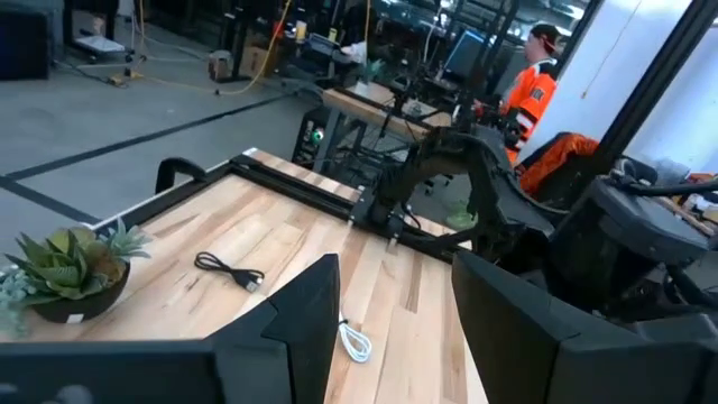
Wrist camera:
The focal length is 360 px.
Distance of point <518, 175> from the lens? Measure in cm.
191.8 centimetres

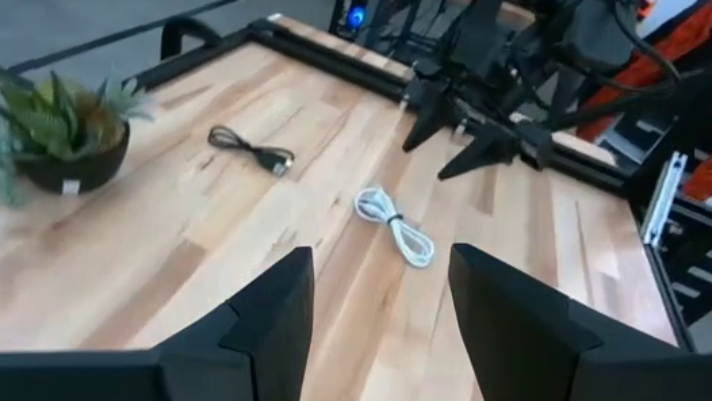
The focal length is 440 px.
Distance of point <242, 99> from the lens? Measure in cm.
63.0 centimetres

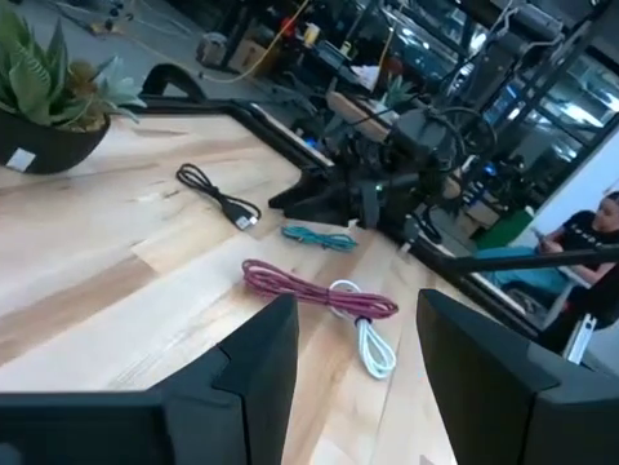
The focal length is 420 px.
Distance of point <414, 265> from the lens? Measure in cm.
71.5 centimetres

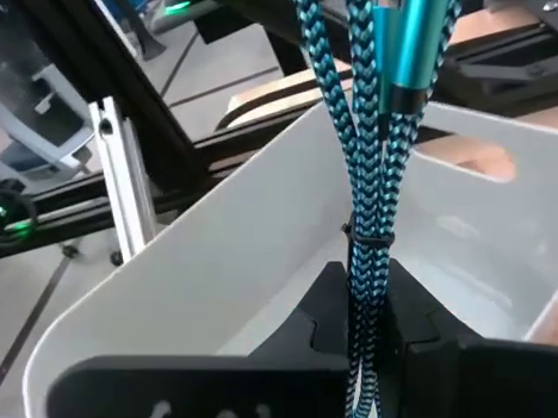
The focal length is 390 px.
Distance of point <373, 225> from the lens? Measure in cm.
7.8 centimetres

